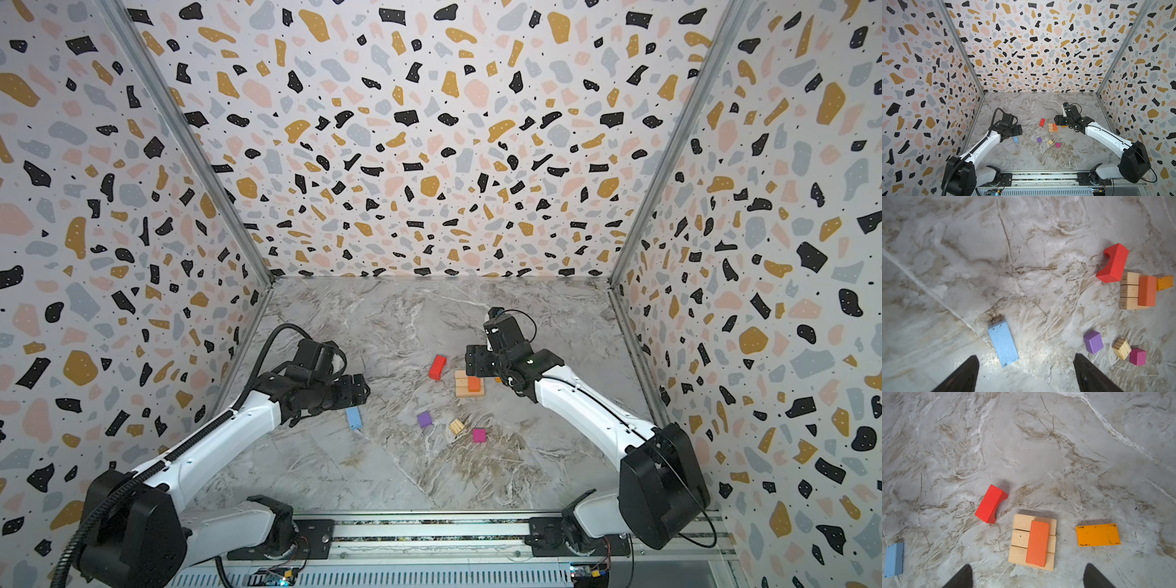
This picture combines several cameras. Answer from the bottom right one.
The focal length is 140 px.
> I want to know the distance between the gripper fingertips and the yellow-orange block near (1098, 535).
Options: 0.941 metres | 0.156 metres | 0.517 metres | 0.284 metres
0.156 metres
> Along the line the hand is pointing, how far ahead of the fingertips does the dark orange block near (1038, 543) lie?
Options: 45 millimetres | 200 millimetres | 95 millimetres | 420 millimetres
95 millimetres
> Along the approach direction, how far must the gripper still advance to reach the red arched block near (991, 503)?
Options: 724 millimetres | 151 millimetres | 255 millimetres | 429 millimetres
151 millimetres
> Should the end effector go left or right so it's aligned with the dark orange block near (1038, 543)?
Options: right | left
right
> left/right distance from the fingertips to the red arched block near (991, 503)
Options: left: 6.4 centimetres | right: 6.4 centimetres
left: 6.4 centimetres
